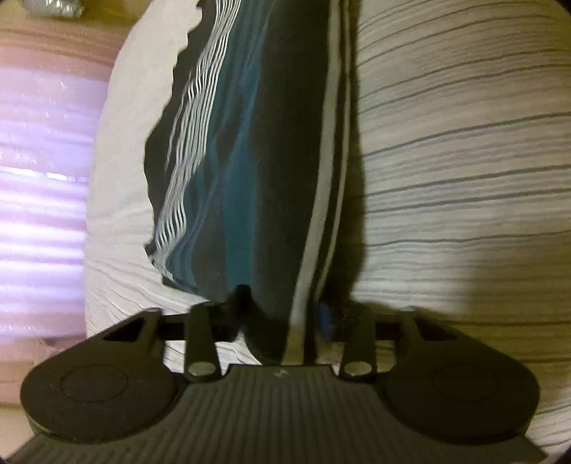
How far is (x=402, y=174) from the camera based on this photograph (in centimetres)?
10.0

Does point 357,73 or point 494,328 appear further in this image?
point 357,73

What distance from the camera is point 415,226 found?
0.10 m

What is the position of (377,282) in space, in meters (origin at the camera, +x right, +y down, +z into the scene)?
(0.040, 0.021, 0.108)

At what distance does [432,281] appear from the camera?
3.56 inches

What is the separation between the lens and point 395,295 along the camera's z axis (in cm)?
10.2

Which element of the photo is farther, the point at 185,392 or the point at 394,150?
the point at 394,150

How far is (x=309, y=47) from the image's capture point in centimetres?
10.8

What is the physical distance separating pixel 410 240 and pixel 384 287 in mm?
23

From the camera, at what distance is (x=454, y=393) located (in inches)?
1.80

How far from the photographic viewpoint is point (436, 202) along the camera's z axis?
0.295 ft

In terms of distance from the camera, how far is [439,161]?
8.8cm

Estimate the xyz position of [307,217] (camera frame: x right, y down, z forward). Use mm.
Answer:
(10, -7, 110)

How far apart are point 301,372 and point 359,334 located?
2.5 centimetres

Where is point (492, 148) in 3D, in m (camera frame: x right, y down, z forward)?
(0.078, -0.032, 0.073)

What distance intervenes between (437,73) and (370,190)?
0.207 ft

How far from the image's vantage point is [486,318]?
7.3 cm

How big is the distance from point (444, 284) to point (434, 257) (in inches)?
0.45

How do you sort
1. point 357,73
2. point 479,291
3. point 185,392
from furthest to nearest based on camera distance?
point 357,73 → point 479,291 → point 185,392

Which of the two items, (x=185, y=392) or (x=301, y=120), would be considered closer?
(x=185, y=392)

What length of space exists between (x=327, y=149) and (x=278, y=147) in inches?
0.84

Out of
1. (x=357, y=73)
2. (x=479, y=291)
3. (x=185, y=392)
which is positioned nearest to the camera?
(x=185, y=392)
